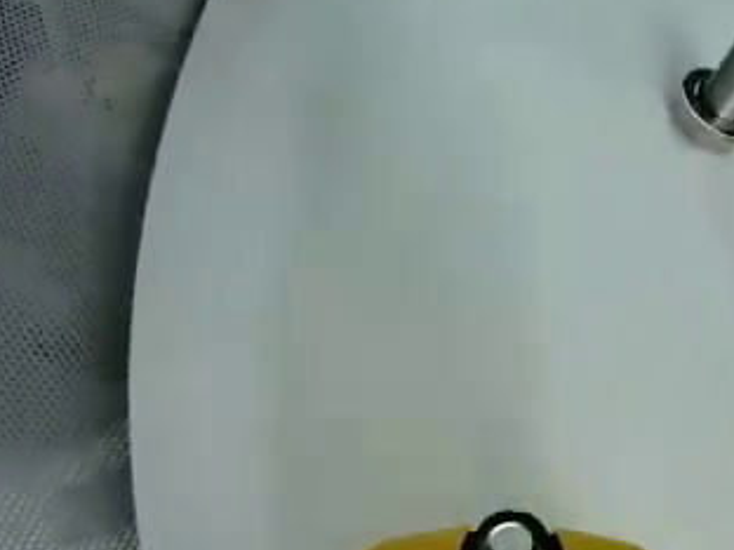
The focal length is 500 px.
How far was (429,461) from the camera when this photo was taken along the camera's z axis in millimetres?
150

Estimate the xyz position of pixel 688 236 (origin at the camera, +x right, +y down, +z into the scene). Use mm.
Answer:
(115, -16, 154)

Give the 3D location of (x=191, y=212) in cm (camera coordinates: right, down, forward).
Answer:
(-7.4, -2.6, 19.9)

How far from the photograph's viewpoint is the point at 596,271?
0.16 metres

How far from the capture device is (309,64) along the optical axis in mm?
211

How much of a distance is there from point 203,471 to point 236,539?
27 mm

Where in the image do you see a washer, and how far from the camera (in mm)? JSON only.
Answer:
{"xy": [511, 530], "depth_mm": 115}

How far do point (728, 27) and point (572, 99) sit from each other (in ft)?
0.36

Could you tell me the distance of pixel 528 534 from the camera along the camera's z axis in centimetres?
11.2

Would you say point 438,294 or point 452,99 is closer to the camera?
point 438,294

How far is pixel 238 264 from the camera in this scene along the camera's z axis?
18.6cm

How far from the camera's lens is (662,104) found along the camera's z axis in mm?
172

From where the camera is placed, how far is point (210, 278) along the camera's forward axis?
0.19m

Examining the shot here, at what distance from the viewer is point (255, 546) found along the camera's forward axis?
15.4 cm

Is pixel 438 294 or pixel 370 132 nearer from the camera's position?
pixel 438 294

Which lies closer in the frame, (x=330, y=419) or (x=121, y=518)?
(x=330, y=419)

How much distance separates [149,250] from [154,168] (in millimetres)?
41

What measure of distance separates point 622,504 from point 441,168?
134 mm
